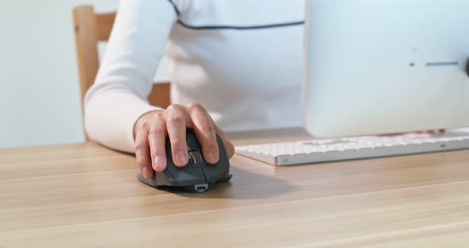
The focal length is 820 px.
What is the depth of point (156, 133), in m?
0.806
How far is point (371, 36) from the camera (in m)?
0.885
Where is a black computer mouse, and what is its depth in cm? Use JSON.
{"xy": [193, 169], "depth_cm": 77.5}
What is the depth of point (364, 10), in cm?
87.8
